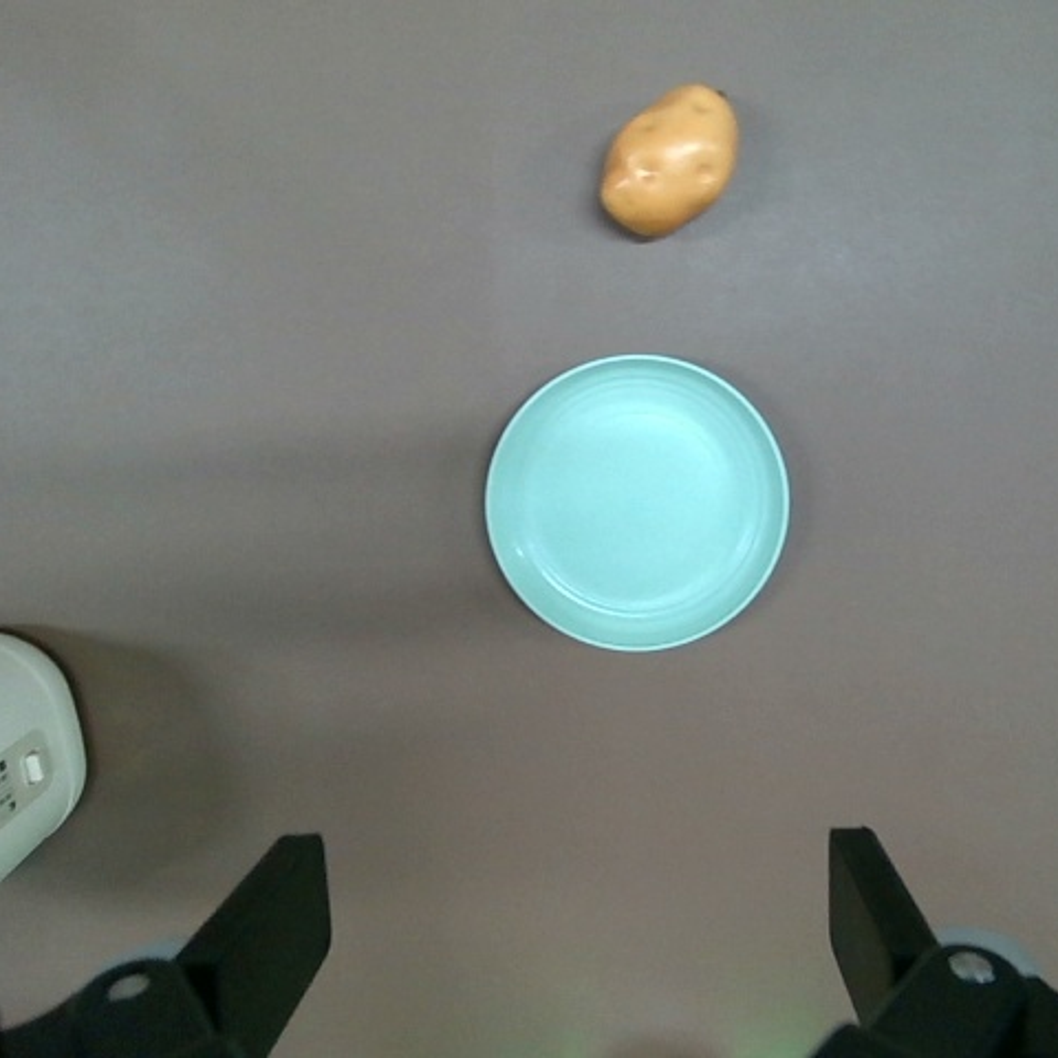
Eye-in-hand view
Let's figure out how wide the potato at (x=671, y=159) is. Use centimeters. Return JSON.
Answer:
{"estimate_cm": 7}
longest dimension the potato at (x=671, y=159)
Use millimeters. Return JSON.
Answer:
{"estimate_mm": 94}
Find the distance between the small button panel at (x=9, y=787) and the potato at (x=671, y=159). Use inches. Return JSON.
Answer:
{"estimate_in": 22}
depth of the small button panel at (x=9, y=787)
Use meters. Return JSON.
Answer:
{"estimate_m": 0.52}
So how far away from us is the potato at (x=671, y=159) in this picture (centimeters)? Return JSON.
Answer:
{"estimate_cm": 49}
